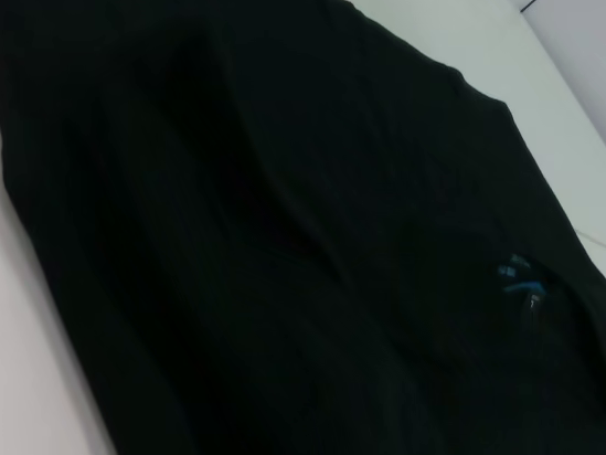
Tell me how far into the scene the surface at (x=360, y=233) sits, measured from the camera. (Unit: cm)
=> 33.1 centimetres
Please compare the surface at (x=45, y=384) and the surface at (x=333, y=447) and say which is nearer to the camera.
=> the surface at (x=45, y=384)
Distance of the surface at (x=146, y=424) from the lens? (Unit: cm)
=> 18.3 centimetres
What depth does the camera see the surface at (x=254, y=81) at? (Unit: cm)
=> 34.6 centimetres
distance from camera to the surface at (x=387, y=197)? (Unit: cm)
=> 37.6 centimetres
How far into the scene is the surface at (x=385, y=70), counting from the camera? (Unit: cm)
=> 49.6 centimetres
